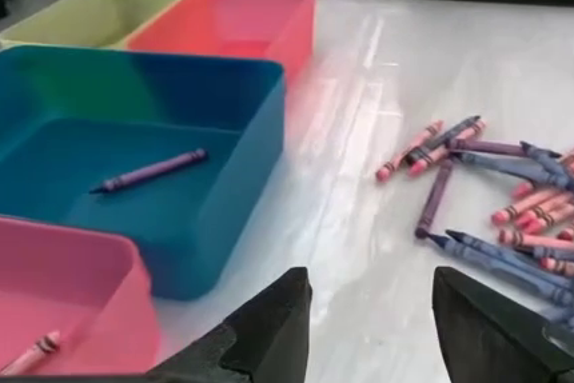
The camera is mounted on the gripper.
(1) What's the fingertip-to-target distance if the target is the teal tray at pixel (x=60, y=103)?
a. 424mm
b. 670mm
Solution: a. 424mm
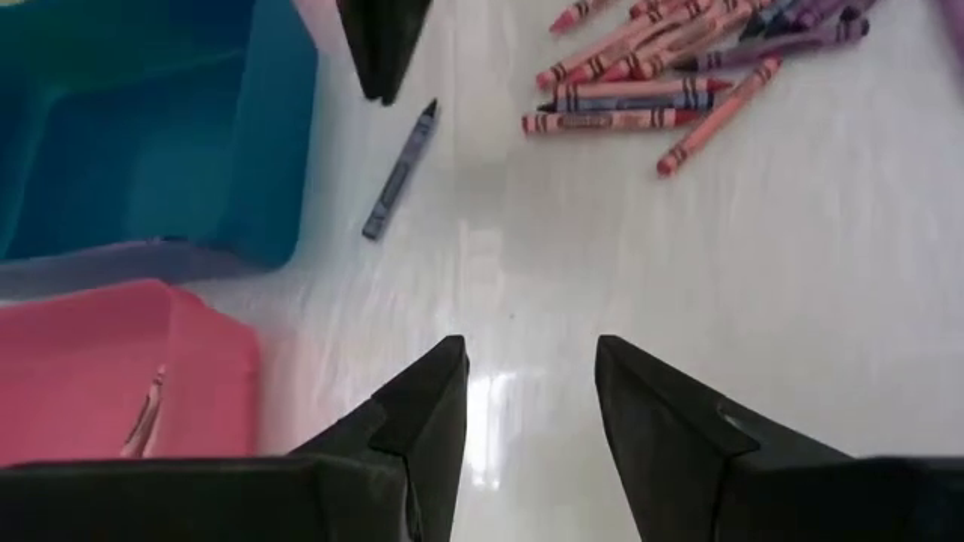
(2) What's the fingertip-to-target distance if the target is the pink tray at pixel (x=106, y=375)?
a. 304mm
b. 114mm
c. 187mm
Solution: a. 304mm
